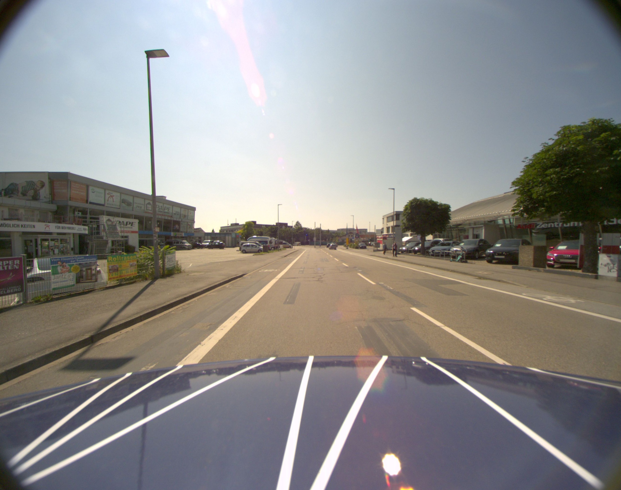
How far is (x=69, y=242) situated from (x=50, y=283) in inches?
931

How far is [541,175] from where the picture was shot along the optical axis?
969 cm

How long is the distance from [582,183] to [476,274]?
5.28 metres

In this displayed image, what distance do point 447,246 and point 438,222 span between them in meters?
2.64

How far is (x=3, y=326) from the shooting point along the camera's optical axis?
4201 millimetres

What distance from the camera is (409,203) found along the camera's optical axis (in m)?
23.2

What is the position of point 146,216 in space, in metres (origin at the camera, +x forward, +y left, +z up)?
(44.33, 33.70, 6.28)

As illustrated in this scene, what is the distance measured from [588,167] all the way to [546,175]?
3.66 ft

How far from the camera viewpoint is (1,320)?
4.51 metres

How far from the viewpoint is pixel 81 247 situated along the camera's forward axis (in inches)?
1136

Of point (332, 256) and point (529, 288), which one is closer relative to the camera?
point (529, 288)

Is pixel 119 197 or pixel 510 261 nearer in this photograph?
pixel 510 261

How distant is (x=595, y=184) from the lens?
8325mm

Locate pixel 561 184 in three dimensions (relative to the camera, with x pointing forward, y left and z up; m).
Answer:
(8.91, -10.22, 2.56)

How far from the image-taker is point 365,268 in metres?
14.0

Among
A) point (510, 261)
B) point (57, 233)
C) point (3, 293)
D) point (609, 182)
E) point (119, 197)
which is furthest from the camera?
point (119, 197)

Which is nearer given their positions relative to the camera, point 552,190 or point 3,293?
point 3,293

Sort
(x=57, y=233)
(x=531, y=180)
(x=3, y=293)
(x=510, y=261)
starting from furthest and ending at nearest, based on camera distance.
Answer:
1. (x=57, y=233)
2. (x=510, y=261)
3. (x=531, y=180)
4. (x=3, y=293)

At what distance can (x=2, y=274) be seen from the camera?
4763 millimetres

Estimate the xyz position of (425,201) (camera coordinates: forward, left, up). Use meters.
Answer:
(22.30, -11.64, 4.74)

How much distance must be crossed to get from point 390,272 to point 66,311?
1244cm

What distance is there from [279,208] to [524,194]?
36.1 m

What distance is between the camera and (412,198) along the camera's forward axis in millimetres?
22937
